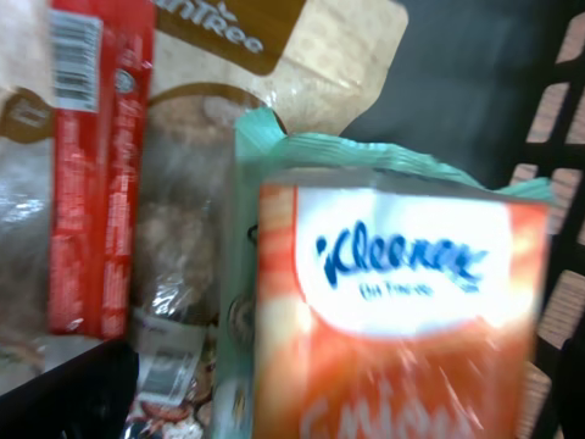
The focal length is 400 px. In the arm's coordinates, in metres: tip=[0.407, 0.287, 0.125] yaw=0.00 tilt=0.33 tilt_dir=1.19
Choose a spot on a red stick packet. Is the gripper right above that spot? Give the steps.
Red stick packet: at (102, 29)
Spot straight below the gripper: (334, 360)
Gap right in the image ≈ -0.075 m
Gap up in the image ≈ 0.093 m
Image right, in the arm's axes = (cos(yaw), sin(yaw)) = (cos(0.00), sin(0.00)) = (1.000, 0.000)
Image up, in the arm's axes = (-sin(yaw), cos(yaw)) = (0.000, 1.000)
Move = gap right × image right + gap up × image up = -0.075 × (1.000, 0.000) + 0.093 × (0.000, 1.000) = (-0.075, 0.093) m
Goal = tip + move = (0.407, 0.287) + (-0.075, 0.093) = (0.332, 0.380) m
Length of the move = √((-0.075)² + 0.093²) = 0.119 m
Lined up (within 0.02 m)? 0.119 ≥ 0.02, so no
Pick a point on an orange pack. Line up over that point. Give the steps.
Orange pack: at (404, 256)
Spot straight below the gripper: (334, 360)
Gap right in the image ≈ 0.008 m
Gap up in the image ≈ 0.032 m
Image right, in the arm's axes = (cos(yaw), sin(yaw)) = (cos(0.00), sin(0.00)) = (1.000, 0.000)
Image up, in the arm's axes = (-sin(yaw), cos(yaw)) = (0.000, 1.000)
Move = gap right × image right + gap up × image up = 0.008 × (1.000, 0.000) + 0.032 × (0.000, 1.000) = (0.008, 0.032) m
Goal = tip + move = (0.407, 0.287) + (0.008, 0.032) = (0.415, 0.319) m
Length of the move = √(0.008² + 0.032²) = 0.033 m
Lined up already (within 0.02 m)? 0.033 ≥ 0.02, so no
